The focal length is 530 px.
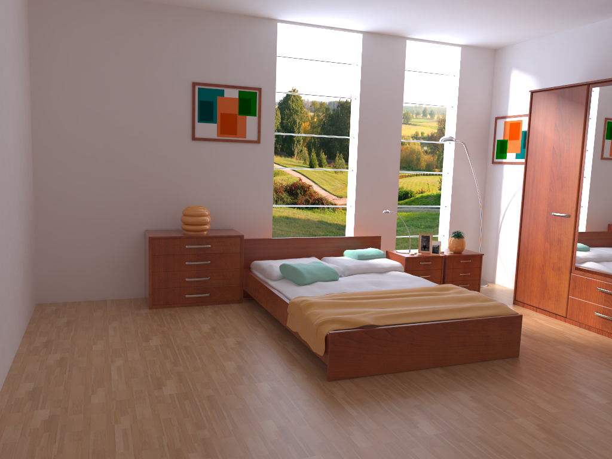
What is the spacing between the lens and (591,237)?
4.24 metres

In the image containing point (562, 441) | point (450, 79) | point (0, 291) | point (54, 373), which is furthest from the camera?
point (450, 79)

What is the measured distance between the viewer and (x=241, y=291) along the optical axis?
4742 mm

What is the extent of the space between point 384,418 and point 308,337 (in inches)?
32.1

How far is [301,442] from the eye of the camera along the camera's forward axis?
2417mm

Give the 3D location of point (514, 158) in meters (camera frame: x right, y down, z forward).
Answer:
(2.22, -0.75, 5.64)

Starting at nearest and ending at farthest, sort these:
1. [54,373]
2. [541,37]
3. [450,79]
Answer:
[54,373] → [541,37] → [450,79]

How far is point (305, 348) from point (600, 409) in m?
1.79

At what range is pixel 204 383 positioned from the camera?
9.92 feet

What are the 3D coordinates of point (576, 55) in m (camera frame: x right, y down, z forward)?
(2.50, -1.61, 4.90)

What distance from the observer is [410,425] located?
2607 mm

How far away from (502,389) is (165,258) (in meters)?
2.79

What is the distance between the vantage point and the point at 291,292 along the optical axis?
3.95 m

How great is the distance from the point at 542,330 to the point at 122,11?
436 cm

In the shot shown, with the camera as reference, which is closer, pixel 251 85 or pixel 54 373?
pixel 54 373

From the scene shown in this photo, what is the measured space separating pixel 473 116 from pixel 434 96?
183 centimetres

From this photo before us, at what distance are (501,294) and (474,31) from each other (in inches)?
104

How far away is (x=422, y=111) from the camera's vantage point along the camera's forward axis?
7.62 metres

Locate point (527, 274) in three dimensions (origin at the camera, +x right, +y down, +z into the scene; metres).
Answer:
(2.04, 0.42, 4.89)

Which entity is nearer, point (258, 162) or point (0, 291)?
point (0, 291)

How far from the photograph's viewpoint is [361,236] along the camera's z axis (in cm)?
530

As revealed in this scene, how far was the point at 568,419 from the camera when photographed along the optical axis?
107 inches

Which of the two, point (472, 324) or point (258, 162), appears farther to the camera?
point (258, 162)
